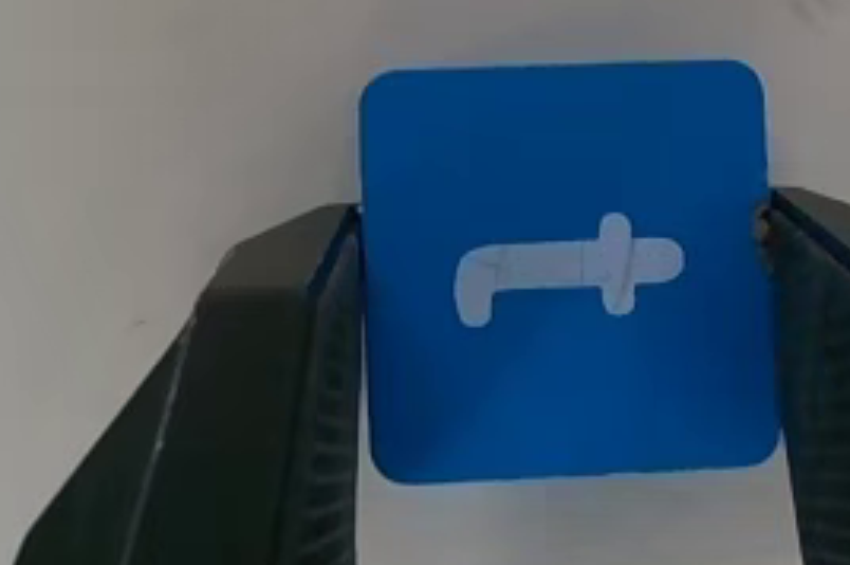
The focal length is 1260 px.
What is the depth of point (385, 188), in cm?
9.5
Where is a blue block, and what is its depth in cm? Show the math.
Pixel: (566, 280)
Opposite edges: (558, 67), (577, 473)
Size in pixels = √((577 − 558)² + (473 − 67)²) = 406 px
True size ≈ 3.1 cm
Depth = focal length × true size / size in pixels = 1260 × 3.1 / 406 = 9.6 cm
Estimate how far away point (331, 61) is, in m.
0.110
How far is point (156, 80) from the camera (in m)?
0.109
